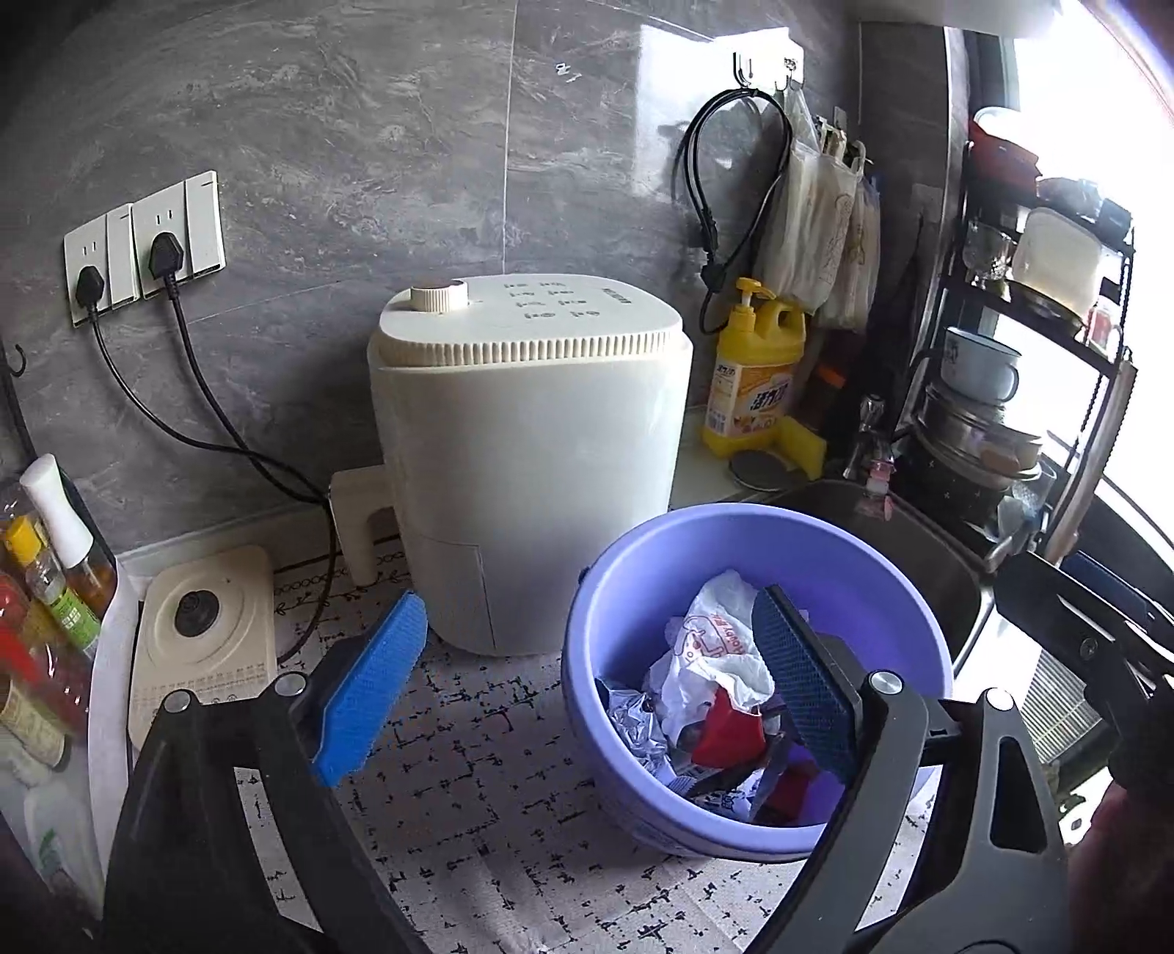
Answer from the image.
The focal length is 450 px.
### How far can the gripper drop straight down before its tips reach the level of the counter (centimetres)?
Approximately 21.9 cm

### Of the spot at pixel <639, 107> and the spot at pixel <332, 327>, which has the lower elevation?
The spot at pixel <332, 327>

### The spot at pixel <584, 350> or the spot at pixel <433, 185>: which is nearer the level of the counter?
The spot at pixel <584, 350>

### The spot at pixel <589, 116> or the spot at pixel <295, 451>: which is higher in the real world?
The spot at pixel <589, 116>

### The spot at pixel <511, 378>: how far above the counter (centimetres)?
Approximately 23.8 cm

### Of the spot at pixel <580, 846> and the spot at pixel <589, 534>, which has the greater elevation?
The spot at pixel <589, 534>

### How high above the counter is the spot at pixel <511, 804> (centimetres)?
Approximately 0.0 cm

